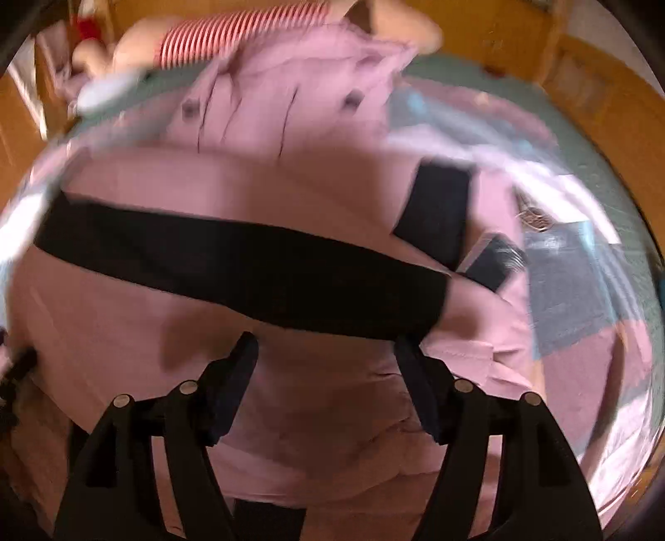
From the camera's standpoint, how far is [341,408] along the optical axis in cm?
11.2

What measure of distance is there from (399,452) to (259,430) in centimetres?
7.2

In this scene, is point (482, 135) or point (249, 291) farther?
point (482, 135)

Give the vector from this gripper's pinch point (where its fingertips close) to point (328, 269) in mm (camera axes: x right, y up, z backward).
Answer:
(-1, 39, 0)

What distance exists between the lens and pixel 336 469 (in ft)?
0.327

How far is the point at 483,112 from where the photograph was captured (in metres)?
0.382

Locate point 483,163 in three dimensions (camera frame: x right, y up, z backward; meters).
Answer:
(0.218, 0.155, -0.286)

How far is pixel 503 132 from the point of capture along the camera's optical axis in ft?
1.141

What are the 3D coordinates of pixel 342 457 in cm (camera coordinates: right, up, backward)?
(0.7, -9.0, -10.3)

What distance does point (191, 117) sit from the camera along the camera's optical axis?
0.676 feet

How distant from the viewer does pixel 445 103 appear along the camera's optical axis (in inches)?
14.82

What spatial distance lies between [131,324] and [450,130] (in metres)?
0.447

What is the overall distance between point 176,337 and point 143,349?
0.024m

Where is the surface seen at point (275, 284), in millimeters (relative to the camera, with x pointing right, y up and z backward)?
(-27, -5, -127)

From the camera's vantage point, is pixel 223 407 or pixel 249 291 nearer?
pixel 223 407

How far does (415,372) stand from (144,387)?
0.136 metres

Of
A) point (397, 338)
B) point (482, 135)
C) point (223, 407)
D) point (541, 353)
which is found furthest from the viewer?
point (482, 135)

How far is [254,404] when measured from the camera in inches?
4.33

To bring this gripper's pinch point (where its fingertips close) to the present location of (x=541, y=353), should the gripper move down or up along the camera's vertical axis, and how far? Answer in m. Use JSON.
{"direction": "down", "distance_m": 0.030}

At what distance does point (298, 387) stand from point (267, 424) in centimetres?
2.5

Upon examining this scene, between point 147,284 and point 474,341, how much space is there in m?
0.189

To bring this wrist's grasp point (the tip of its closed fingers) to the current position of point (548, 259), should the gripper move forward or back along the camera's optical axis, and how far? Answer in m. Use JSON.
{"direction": "forward", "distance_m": 0.070}

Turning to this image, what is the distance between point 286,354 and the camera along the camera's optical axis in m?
0.119

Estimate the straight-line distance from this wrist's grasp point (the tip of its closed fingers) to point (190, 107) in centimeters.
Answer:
26.9

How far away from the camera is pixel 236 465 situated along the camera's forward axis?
9.5 cm

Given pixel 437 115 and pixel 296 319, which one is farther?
pixel 437 115

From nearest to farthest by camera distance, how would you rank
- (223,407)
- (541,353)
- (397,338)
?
(223,407)
(397,338)
(541,353)
